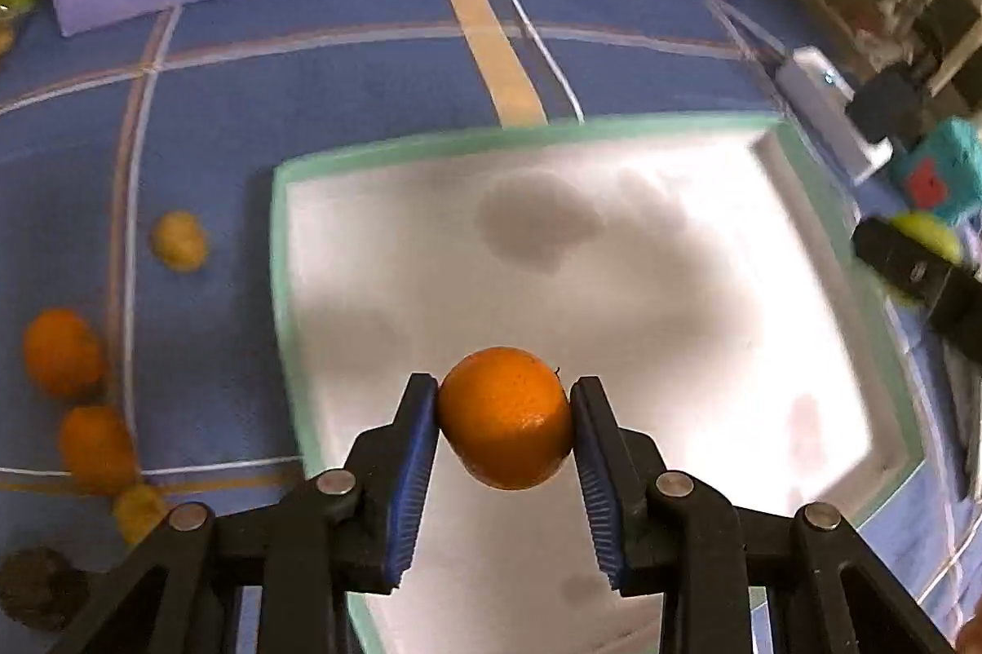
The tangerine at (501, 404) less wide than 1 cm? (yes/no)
no
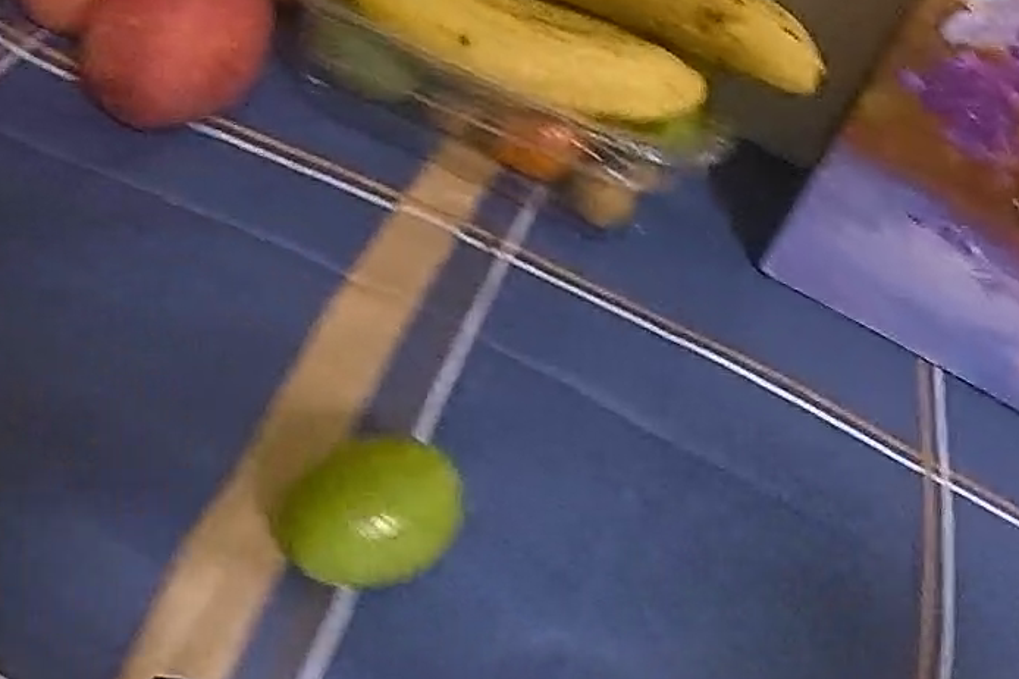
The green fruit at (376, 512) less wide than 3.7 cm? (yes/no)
no
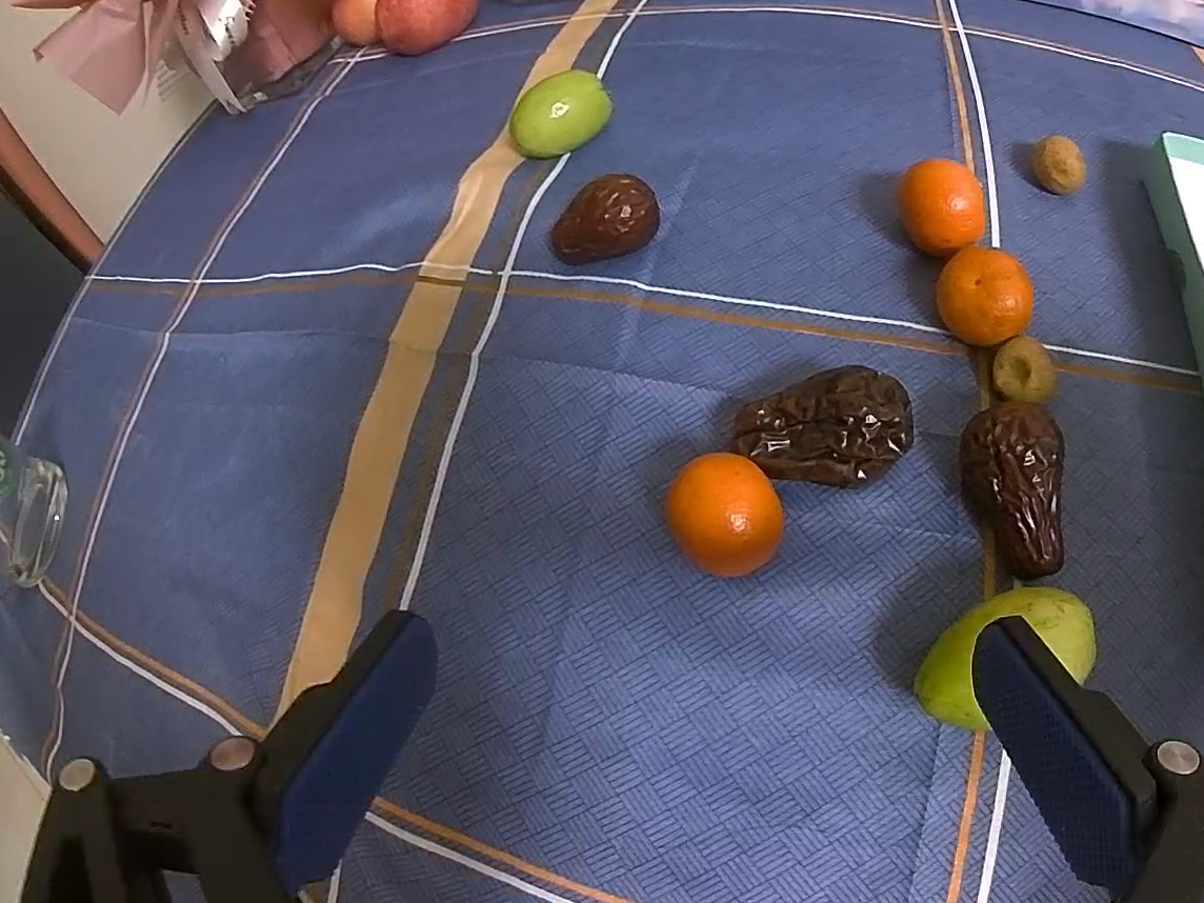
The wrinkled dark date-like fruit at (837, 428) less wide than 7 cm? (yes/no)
yes
